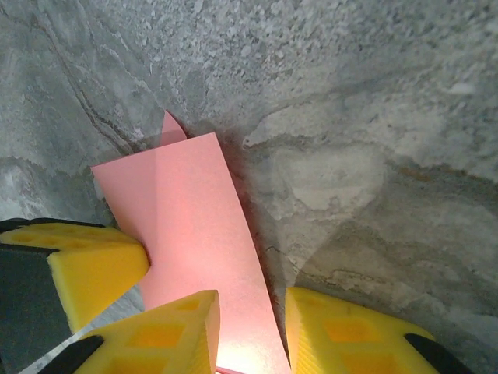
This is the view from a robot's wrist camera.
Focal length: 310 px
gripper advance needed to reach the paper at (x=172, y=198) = 0.035 metres
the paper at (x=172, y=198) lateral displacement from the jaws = left: 0.031 metres
